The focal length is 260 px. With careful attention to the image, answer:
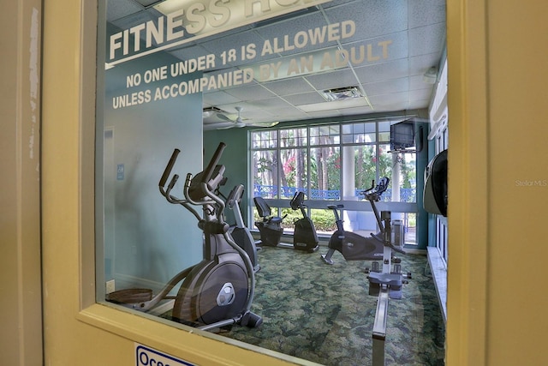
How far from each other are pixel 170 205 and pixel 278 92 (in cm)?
148

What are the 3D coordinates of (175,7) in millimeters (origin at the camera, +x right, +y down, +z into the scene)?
(-395, -701, 1055)

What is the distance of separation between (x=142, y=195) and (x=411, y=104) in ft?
9.43

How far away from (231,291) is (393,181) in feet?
6.90

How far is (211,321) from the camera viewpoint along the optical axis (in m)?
2.15

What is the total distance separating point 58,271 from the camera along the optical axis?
100cm

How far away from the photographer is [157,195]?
2.37 metres

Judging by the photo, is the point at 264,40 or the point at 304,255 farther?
the point at 304,255

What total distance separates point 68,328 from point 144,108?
102 cm

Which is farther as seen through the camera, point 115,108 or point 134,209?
point 134,209

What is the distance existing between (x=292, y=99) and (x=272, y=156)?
94 centimetres

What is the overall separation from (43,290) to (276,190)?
2.72m

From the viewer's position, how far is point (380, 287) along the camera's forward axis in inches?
135

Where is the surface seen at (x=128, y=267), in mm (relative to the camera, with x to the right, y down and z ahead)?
(-1087, 625, 1967)

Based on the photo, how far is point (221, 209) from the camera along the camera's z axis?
2.86 metres

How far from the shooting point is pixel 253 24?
2.98 ft

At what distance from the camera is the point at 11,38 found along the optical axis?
0.99m

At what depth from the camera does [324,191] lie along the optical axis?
12.6ft

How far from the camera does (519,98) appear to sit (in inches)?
18.2

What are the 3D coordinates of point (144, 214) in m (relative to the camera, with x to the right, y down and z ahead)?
(-1.15, 0.28, 2.35)

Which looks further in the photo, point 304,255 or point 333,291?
point 304,255

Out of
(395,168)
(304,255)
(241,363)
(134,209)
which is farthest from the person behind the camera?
(304,255)

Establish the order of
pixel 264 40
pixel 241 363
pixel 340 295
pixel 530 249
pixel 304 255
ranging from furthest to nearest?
pixel 304 255, pixel 340 295, pixel 264 40, pixel 241 363, pixel 530 249
